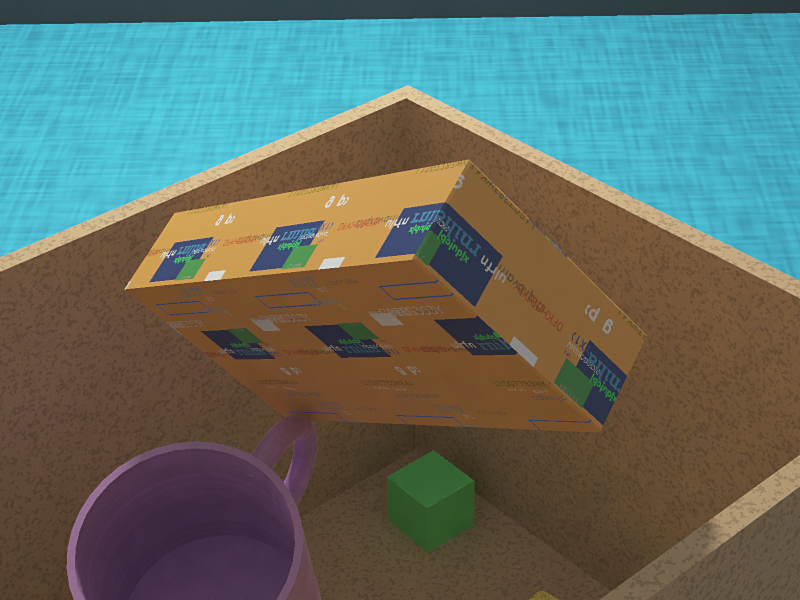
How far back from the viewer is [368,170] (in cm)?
72.0

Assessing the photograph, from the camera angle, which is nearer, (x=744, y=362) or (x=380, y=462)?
(x=744, y=362)

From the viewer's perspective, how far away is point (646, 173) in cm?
108.7

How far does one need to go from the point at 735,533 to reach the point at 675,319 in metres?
0.174

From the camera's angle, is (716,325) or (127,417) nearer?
(716,325)

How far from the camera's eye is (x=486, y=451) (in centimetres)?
78.6

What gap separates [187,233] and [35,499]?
0.532 ft

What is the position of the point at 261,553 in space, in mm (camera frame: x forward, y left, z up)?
(643, 59, -107)

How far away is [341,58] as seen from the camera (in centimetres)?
125.2

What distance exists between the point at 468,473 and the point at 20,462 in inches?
9.98

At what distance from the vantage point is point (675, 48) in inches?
49.27

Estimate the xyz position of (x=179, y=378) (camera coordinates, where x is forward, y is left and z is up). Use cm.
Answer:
(69.5, 10.1, -3.6)

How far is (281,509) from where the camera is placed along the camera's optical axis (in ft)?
1.935

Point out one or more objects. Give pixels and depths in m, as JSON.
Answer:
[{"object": "box", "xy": [394, 305], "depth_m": 0.477}]

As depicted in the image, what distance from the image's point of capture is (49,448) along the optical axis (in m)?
0.661

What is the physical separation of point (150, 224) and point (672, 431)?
0.243 meters

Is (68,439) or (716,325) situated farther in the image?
(68,439)

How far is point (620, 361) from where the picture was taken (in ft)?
1.606
